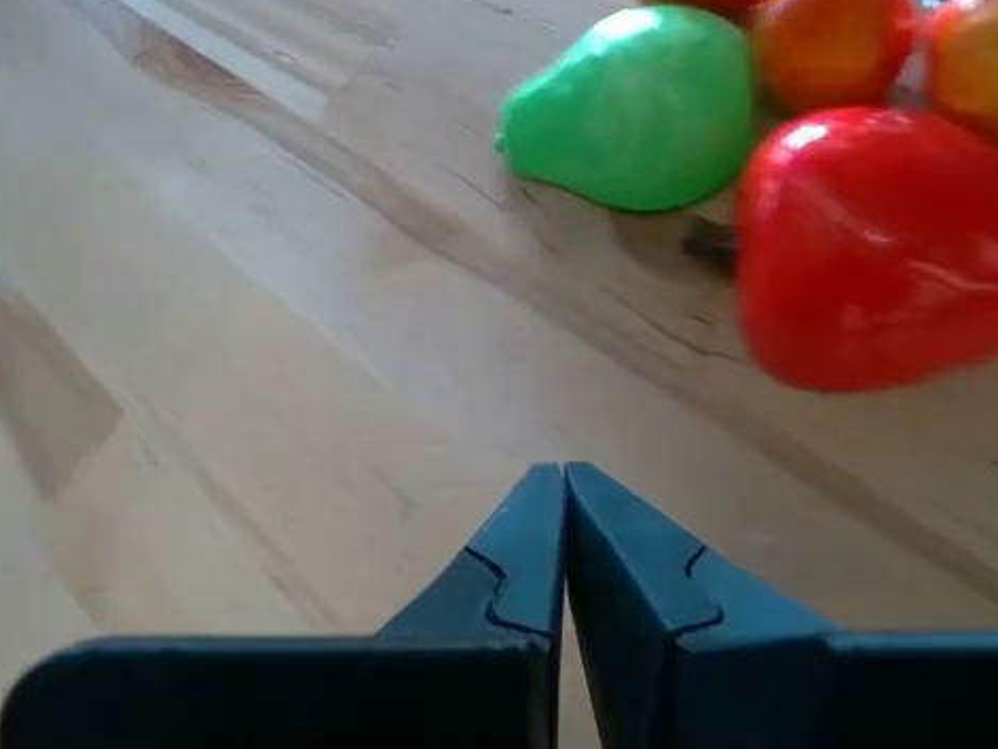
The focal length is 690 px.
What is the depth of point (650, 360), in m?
0.14
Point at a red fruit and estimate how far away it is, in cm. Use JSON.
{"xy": [903, 259], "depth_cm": 11.5}
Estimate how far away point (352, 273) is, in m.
0.17
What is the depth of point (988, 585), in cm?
11.3
